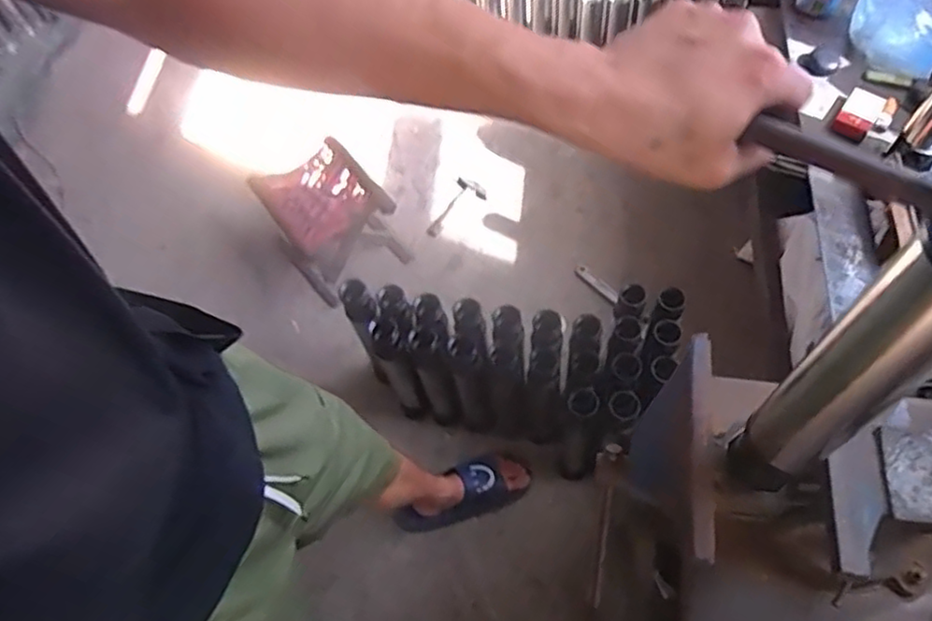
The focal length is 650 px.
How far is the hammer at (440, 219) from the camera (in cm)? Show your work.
Edges: (469, 179), (434, 237)
Actual span parallel to the image plane ≈ 18.8 cm
Span in pixels = √((469 - 434)² + (237 - 179)²) = 68 px
Depth = focal length × actual span / span in pixels = 650 × 18.8 / 68 = 179.7 cm
